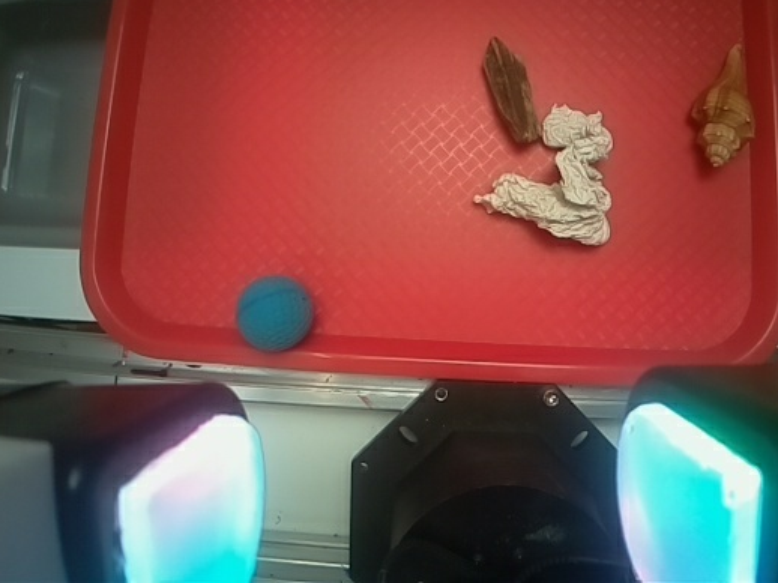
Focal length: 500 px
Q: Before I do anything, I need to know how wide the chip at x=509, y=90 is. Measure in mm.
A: 23
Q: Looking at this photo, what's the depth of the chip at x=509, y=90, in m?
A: 0.287
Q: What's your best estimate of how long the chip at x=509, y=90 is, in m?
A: 0.067
